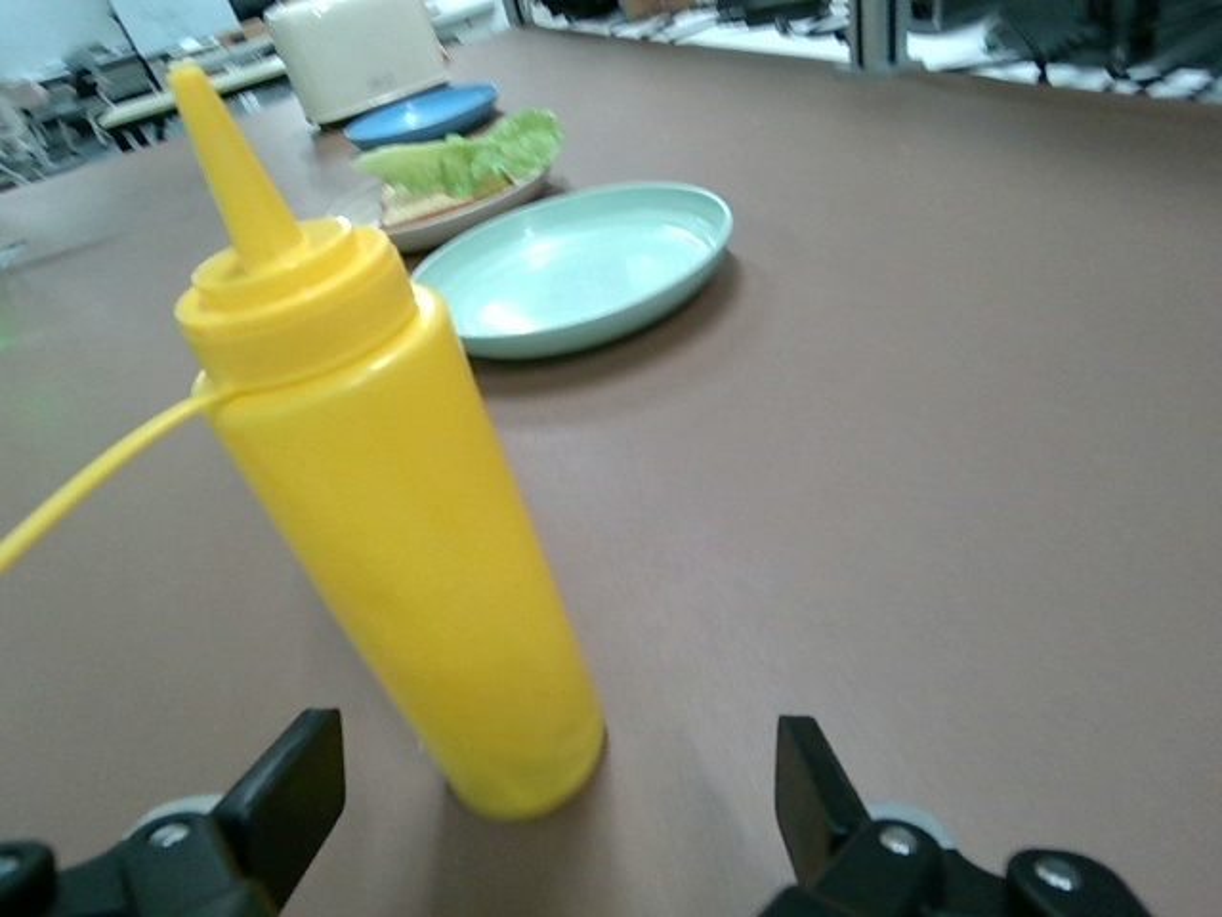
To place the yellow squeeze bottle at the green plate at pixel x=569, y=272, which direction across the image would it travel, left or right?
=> right
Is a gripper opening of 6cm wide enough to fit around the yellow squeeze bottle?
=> yes
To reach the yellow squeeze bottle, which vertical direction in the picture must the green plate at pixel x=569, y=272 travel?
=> down
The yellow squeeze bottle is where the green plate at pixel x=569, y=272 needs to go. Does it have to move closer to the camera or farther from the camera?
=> closer
